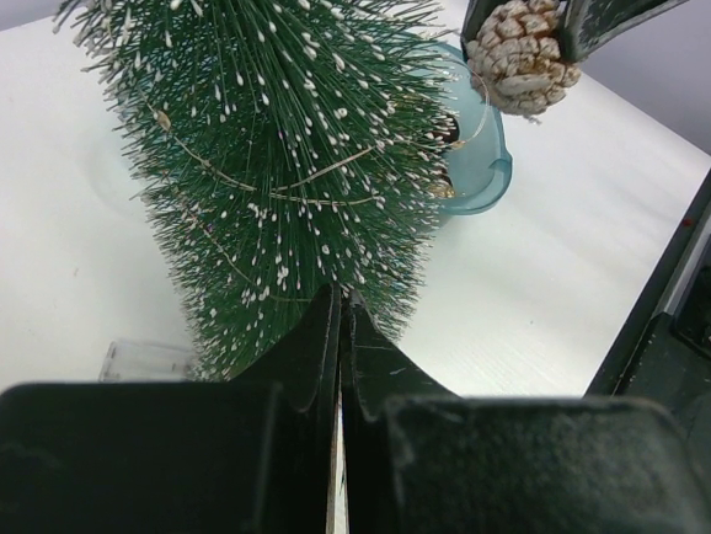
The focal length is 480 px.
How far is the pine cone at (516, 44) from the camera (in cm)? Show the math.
Actual span ≈ 4.3 cm
Endpoints: (504, 4), (538, 113)
Span in pixels = sqrt((538 - 504)^2 + (113 - 4)^2) = 114 px
Depth = focal length * actual span / span in pixels = 480 * 4.3 / 114 = 18.1 cm
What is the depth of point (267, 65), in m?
0.131
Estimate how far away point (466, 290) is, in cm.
47.0
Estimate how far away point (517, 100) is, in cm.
18.6
